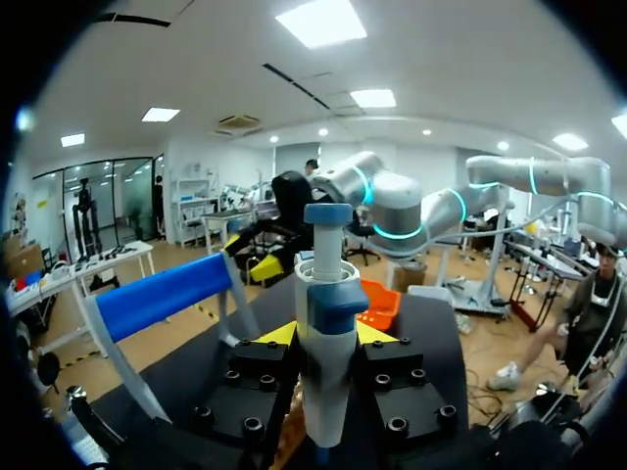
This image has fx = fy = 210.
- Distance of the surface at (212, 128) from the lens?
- 362.6 centimetres
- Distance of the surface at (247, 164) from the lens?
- 542.8 centimetres
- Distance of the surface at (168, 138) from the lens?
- 322.5 centimetres
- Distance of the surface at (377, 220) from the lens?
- 40.3 centimetres
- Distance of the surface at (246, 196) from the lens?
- 275.0 centimetres
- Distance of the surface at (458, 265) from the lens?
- 310.7 centimetres
